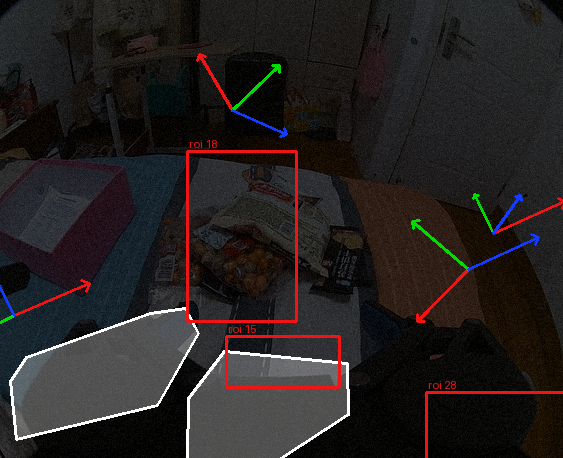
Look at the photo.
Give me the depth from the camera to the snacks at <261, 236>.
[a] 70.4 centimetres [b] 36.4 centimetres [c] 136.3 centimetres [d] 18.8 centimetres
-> [b]
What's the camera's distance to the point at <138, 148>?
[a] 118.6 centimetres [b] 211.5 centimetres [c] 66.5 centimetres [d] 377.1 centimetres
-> [a]
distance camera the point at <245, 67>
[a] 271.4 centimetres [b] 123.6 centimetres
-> [b]
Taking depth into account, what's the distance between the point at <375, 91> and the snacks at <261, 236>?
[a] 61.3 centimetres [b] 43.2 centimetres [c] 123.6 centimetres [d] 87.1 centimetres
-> [c]
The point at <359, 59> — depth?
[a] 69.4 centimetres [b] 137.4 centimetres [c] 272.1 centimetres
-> [b]
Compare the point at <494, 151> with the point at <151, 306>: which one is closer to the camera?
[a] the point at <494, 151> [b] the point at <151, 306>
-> [b]
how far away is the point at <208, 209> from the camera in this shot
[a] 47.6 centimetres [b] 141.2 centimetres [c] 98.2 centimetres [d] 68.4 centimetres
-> [a]
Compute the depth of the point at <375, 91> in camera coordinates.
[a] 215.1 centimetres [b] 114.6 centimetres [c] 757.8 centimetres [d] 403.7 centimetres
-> [b]
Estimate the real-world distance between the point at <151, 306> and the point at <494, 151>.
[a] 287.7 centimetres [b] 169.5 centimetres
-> [b]
